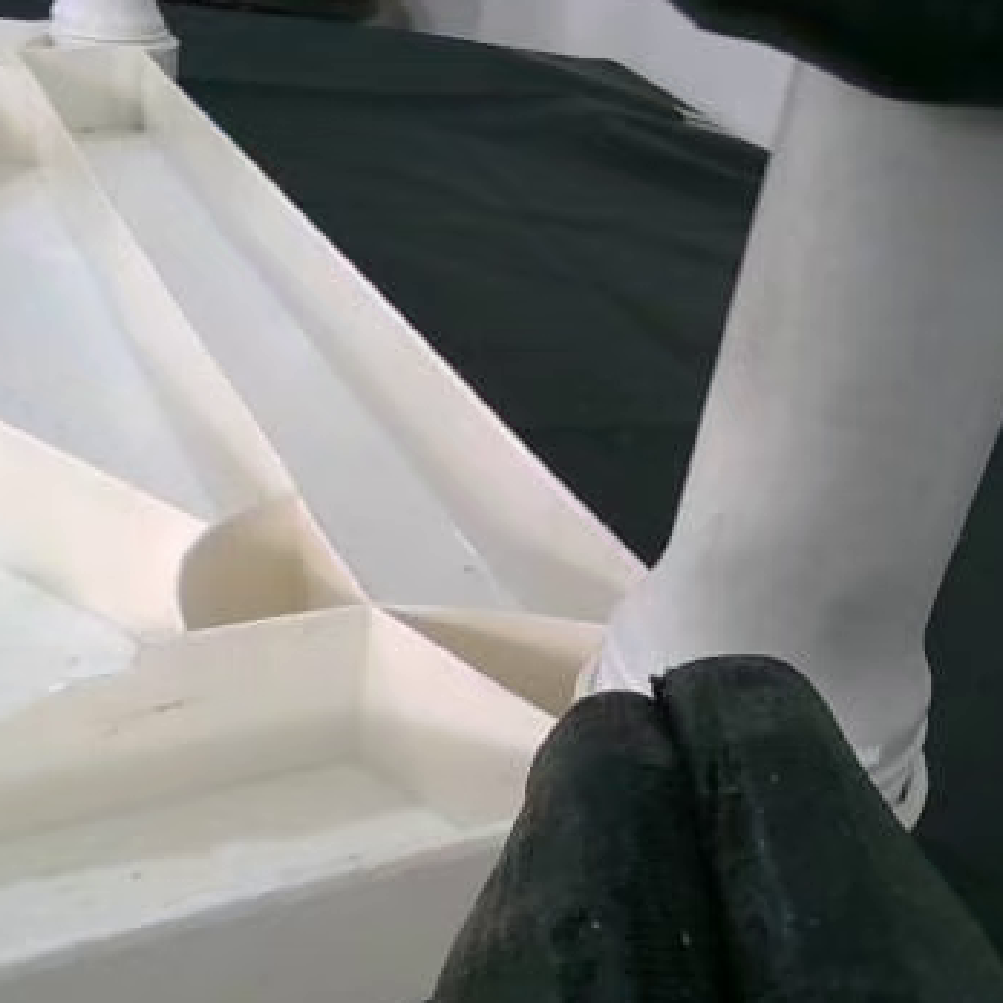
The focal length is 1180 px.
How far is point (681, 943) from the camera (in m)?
0.064
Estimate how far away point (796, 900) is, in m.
0.065
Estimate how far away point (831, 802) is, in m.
0.072
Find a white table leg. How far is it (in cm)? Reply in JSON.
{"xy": [915, 223], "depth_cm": 12.8}
